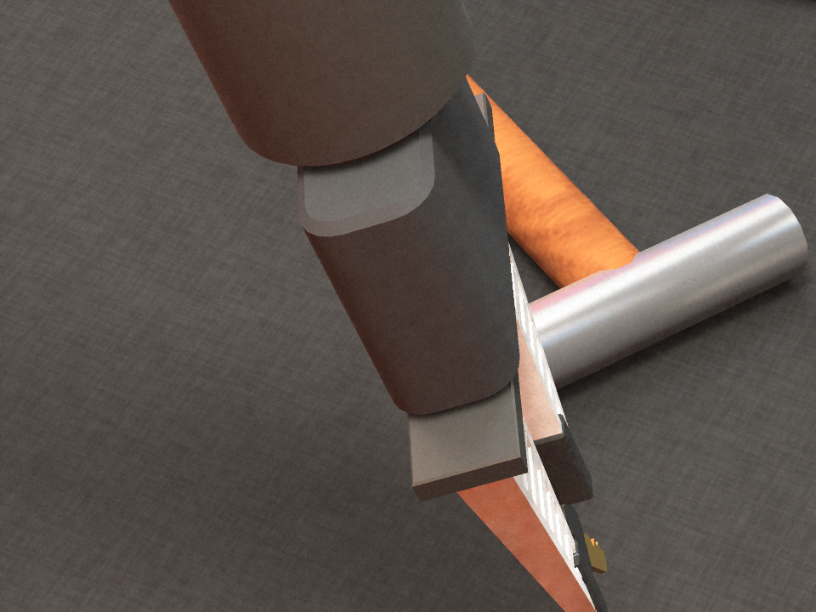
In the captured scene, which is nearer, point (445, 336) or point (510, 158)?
point (445, 336)

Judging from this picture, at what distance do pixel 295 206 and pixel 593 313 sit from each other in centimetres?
11.7

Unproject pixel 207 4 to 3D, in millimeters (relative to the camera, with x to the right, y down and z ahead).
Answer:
(-38, -58, 569)

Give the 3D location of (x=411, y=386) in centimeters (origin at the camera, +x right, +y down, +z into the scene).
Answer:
(0.1, 1.7, 61.7)

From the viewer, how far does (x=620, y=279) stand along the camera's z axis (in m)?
0.868

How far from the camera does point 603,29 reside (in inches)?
38.83

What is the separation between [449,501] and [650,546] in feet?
0.193

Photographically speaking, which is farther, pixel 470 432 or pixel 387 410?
pixel 387 410

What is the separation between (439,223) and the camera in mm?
590

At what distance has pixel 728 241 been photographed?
87.9cm

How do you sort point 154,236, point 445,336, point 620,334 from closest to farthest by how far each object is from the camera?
1. point 445,336
2. point 620,334
3. point 154,236

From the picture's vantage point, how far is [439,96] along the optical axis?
59.3 cm

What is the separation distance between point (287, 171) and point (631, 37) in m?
0.129

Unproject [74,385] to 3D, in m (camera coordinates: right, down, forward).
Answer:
(-0.098, 0.023, 0.876)

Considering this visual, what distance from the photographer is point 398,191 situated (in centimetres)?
58.6

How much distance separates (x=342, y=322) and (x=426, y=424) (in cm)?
27.1

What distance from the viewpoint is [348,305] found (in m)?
0.604

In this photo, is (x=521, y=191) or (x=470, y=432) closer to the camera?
(x=470, y=432)

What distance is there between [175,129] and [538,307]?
15.6 cm

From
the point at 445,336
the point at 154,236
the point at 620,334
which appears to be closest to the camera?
the point at 445,336

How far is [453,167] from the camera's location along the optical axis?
2.006ft

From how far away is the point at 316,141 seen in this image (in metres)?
0.590

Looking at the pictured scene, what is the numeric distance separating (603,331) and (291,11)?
0.311m
